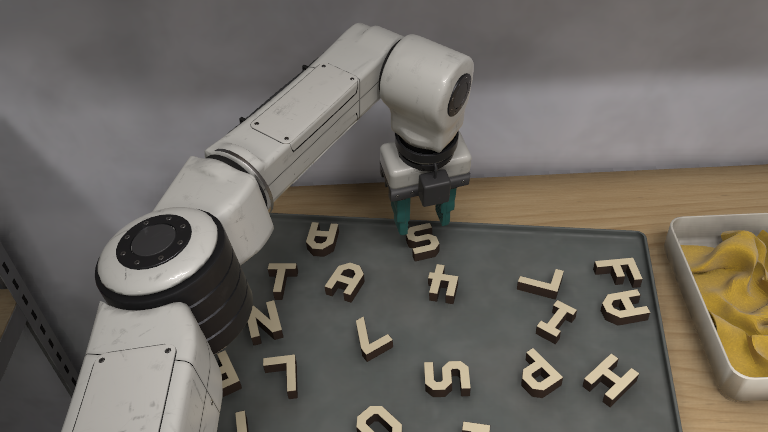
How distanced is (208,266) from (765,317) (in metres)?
0.627

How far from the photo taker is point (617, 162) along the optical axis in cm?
104.4

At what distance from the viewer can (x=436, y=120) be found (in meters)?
0.719

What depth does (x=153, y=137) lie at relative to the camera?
100.5 centimetres

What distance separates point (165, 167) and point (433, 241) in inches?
15.69

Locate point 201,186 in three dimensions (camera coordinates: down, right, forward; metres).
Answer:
(-0.024, -0.148, 0.597)

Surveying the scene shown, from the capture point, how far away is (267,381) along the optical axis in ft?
2.690

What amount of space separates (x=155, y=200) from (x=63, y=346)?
0.427 metres

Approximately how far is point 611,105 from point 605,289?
0.831 feet

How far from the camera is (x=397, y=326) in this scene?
0.866 metres

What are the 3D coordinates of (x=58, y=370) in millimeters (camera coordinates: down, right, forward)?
(268, -565, 1277)

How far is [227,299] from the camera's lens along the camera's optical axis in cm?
54.1

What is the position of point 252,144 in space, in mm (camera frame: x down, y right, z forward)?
(-62, -114, 638)

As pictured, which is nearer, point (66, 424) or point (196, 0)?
point (66, 424)

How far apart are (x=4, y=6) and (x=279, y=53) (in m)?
0.325

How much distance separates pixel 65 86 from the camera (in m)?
0.947

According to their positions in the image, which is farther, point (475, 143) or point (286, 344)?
point (475, 143)

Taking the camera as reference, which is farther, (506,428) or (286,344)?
(286,344)

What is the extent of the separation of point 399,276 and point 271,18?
35.2 cm

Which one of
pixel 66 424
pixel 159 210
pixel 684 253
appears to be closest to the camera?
pixel 66 424

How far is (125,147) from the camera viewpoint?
1.016 m

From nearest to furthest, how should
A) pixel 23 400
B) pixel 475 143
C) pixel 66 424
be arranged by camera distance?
1. pixel 66 424
2. pixel 475 143
3. pixel 23 400

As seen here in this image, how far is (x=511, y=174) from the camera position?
1.057 meters
